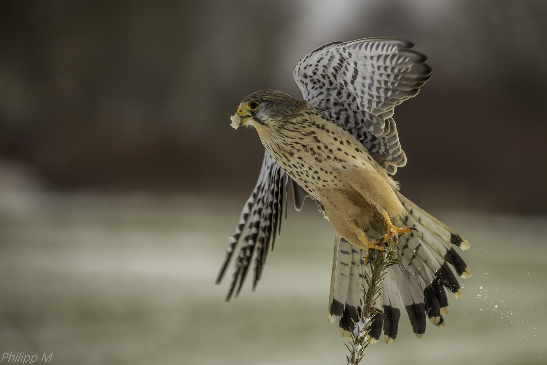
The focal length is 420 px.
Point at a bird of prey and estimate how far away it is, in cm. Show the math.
Pixel: (350, 181)
Endpoints: (313, 52), (394, 339)
Size in pixels = sqrt((394 - 313)^2 + (339 - 52)^2) = 298 px
True size: about 34.0 cm
Depth = focal length * true size / size in pixels = 420 * 34.0 / 298 = 47.9 cm
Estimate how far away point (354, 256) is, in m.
0.528
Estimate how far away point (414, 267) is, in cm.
49.7
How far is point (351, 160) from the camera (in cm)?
45.9
